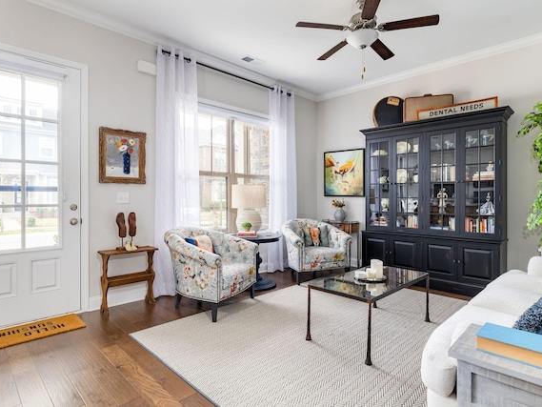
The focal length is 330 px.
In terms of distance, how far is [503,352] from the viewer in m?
1.08

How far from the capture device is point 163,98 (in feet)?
12.2

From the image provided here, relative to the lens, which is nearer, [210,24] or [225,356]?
[225,356]

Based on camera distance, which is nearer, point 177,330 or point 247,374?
point 247,374

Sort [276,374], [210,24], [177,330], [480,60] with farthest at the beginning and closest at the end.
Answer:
[480,60]
[210,24]
[177,330]
[276,374]

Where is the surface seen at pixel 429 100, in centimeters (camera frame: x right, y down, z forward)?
(205, -133, 419)

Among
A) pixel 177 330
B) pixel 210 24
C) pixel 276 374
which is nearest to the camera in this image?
pixel 276 374

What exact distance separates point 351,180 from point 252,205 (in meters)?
2.03

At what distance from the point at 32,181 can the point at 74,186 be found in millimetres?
330

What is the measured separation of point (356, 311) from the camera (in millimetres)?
3256

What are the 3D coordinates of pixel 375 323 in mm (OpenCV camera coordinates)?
(949, 1086, 2928)

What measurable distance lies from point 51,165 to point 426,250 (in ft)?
14.1

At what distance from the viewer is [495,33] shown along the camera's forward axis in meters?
3.55

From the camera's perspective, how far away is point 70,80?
125 inches

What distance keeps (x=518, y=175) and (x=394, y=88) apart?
2027mm

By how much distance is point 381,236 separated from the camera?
456 cm

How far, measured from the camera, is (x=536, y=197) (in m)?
3.60

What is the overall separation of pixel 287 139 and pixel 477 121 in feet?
8.43

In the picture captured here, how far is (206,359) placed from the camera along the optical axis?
2.33 m

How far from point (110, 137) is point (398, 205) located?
143 inches

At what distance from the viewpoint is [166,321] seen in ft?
9.94

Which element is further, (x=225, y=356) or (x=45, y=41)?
(x=45, y=41)

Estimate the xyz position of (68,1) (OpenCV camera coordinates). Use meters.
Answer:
(-1.87, -1.86, 3.03)
